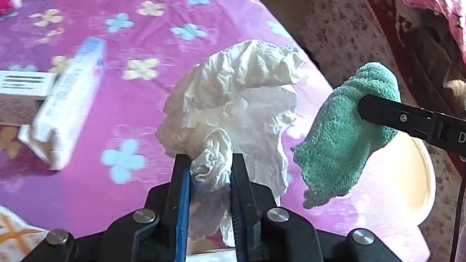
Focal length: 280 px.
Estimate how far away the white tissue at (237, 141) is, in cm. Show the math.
Real span ≈ 5.6 cm
Edges: (157, 130), (282, 148)
Span in the image = sqrt((282 - 157)^2 + (148 - 130)^2) = 126 px
Depth = focal length * real span / span in the image = 280 * 5.6 / 126 = 12.4 cm
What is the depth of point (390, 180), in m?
0.266
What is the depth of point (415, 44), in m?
0.584
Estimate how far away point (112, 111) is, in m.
0.261
